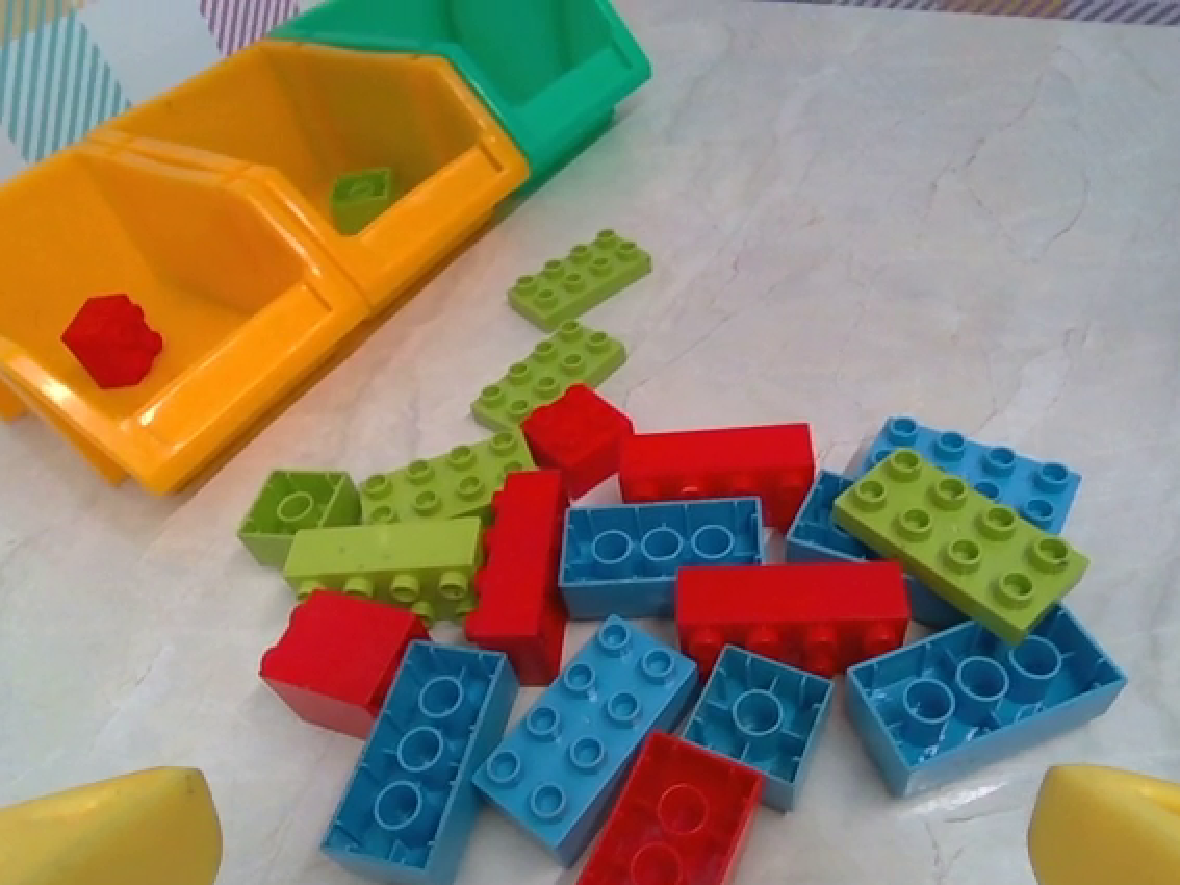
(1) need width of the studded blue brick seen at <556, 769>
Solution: 31 mm.
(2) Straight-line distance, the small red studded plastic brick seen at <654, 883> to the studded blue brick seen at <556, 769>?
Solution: 40 mm.
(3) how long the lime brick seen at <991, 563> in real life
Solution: 61 mm.
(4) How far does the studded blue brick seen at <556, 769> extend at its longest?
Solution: 62 mm.
